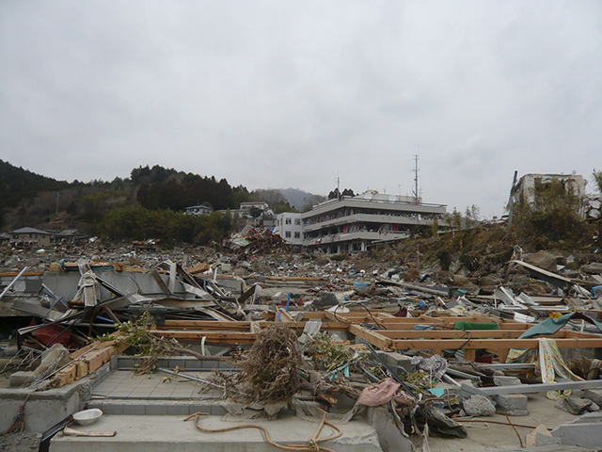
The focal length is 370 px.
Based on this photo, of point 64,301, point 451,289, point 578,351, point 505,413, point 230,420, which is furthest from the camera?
point 451,289

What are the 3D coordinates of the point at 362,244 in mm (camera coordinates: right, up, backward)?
(6736, -2005, -40812)

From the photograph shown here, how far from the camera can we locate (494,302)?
1080 centimetres

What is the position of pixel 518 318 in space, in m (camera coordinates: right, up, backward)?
(4.53, -1.93, -7.77)

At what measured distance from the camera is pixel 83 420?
279 cm

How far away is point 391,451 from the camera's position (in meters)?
2.94

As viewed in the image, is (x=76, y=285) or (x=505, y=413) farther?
(x=76, y=285)

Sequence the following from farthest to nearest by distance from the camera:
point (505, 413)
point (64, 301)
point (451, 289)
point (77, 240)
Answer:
point (77, 240)
point (451, 289)
point (64, 301)
point (505, 413)

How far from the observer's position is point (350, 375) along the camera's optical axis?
3.73m

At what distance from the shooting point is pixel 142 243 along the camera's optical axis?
43.4 metres

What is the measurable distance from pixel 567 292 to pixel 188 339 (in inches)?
515

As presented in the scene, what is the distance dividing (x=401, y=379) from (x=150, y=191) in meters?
67.5

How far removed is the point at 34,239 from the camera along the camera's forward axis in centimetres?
4834

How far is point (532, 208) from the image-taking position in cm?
2005

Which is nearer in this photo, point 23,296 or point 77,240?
point 23,296

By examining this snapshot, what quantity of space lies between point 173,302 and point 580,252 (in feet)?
59.7

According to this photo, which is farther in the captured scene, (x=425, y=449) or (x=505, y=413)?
(x=505, y=413)

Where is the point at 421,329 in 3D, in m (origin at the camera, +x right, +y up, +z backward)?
(1.88, -1.60, -5.81)

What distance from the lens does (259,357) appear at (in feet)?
9.98

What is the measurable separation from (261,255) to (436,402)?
3332 centimetres

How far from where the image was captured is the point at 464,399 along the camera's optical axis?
3.85 meters

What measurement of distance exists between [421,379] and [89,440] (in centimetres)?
301

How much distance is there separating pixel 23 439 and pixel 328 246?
44.4 metres
